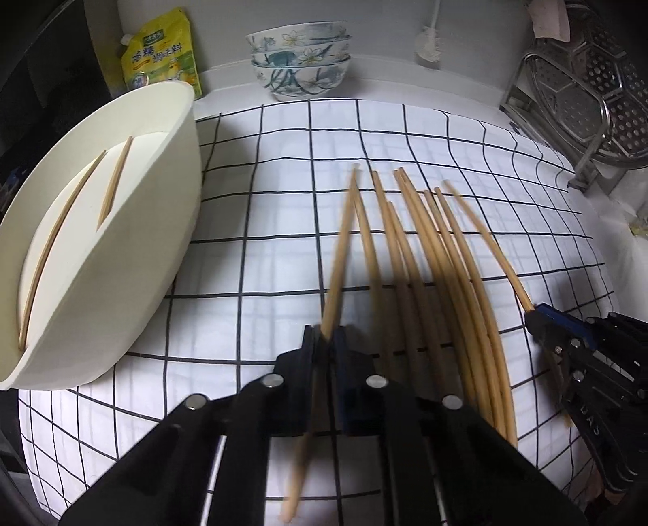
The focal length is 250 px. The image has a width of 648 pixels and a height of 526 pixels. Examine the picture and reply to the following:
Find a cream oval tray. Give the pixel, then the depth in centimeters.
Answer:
[134,251], 8.3 centimeters

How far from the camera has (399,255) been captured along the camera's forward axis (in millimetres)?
150

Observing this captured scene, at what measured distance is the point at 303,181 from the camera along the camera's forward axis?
17.9 cm

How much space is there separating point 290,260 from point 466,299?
11.3 cm

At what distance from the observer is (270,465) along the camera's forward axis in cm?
9.5

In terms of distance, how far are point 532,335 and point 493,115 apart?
38.7cm

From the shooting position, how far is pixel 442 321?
132 mm

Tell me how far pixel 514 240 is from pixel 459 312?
99 mm

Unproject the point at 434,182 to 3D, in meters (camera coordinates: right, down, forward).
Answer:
(0.093, -0.075, 0.185)

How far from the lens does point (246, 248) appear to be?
0.495ft

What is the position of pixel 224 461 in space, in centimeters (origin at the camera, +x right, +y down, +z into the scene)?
(-2.4, 4.6, 4.4)

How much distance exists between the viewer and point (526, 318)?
131 mm

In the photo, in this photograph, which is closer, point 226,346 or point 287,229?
point 226,346

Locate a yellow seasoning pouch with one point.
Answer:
(162,57)

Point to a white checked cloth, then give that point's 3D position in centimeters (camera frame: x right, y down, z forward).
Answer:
[263,263], at (-3.6, -0.5, 14.6)

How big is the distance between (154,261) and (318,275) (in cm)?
9.1

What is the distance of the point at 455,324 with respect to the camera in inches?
5.11

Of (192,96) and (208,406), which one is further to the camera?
(192,96)

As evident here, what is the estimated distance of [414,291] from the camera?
5.51 inches

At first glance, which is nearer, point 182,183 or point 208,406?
point 208,406
